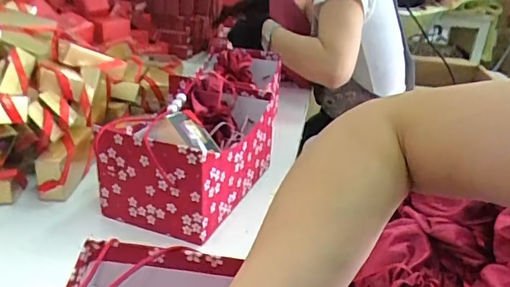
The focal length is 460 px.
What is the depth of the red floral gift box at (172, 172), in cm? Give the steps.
Edges: (207, 58), (206, 241)
Real size ≈ 24.9 cm
Apparent size = sqrt((207 - 206)^2 + (241 - 58)^2) = 183 px
Depth = focal length * real size / apparent size = 460 * 24.9 / 183 = 62.6 cm
